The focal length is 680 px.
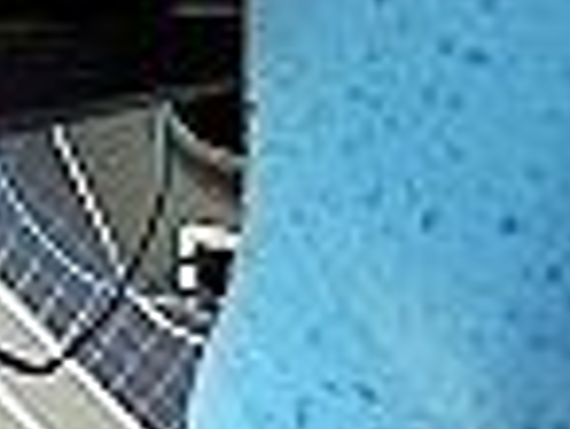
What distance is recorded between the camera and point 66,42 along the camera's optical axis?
140 mm

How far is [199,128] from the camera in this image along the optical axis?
38.7cm

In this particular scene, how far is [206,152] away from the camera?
379 millimetres

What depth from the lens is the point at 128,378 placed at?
1098 millimetres

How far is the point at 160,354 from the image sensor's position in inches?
40.65

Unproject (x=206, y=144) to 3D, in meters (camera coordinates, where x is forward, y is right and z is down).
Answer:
(0.378, -0.040, -0.038)

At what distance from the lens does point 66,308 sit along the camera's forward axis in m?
1.105

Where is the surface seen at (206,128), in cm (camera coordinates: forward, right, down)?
(38.7, -4.2, -4.8)

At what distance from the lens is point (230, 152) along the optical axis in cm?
37.9

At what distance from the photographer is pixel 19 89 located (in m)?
0.132

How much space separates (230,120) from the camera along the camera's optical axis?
1.296 feet

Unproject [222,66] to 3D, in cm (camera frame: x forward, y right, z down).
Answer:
(18.0, -1.6, -3.9)
